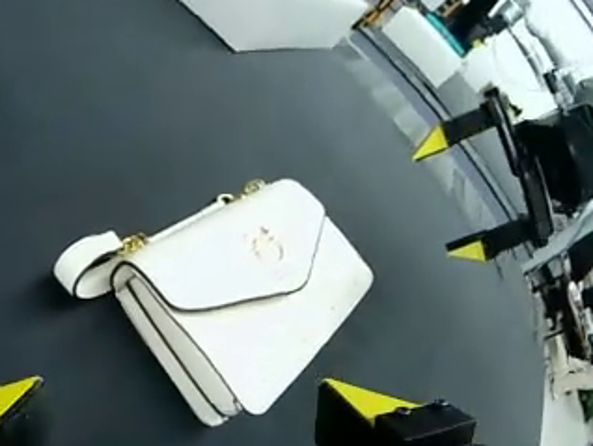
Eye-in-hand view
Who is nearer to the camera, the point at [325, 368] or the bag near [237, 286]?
bag near [237, 286]
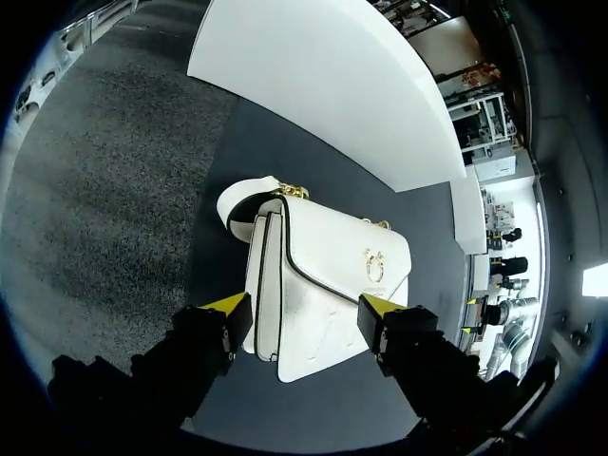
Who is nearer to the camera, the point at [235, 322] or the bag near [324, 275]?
point at [235, 322]
